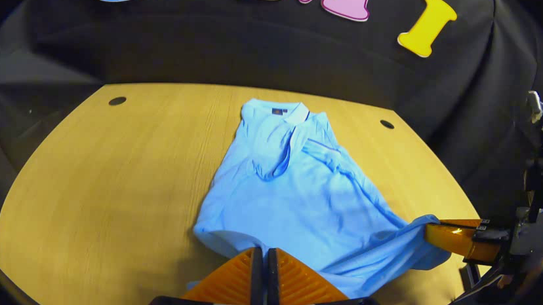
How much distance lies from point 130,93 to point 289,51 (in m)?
0.473

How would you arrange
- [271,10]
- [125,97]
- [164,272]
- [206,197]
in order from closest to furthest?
[164,272], [206,197], [271,10], [125,97]

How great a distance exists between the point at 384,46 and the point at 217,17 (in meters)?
0.482

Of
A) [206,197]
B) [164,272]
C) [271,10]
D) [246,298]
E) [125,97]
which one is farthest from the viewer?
[125,97]

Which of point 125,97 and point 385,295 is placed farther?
point 125,97

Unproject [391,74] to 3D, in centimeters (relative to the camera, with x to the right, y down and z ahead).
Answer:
(40.6, -30.2, 59.0)

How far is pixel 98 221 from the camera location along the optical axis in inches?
8.27

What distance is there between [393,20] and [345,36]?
6.98 inches

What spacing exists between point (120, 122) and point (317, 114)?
0.478 meters

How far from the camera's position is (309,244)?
25.7cm

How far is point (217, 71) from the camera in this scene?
21.40 inches

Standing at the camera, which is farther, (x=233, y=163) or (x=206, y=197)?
(x=233, y=163)

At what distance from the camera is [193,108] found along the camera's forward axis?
18.74 inches

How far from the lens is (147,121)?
0.412 m

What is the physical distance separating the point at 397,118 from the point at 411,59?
263mm

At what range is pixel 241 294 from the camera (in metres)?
0.078

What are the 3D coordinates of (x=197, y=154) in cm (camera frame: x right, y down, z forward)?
(-13.1, 0.3, 35.9)

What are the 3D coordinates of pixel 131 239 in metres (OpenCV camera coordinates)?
(-0.183, 0.127, 0.210)

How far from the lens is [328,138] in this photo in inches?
17.93

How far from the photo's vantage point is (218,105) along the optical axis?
0.506m

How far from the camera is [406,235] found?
0.629ft

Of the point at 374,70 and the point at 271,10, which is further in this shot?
the point at 374,70

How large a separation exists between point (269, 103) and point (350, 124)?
0.752 feet
